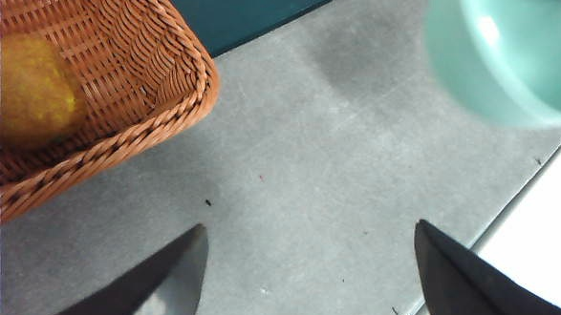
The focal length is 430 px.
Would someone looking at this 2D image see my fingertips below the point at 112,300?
nope

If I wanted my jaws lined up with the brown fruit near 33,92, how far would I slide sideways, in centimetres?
left by 15.7 centimetres

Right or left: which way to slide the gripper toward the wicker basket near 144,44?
left

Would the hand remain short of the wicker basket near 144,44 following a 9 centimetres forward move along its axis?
yep

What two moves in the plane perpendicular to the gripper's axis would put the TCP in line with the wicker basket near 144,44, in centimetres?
left by 11.7 centimetres, then up by 2.2 centimetres

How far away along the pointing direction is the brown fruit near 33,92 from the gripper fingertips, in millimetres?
130 millimetres

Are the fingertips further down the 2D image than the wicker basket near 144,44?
yep

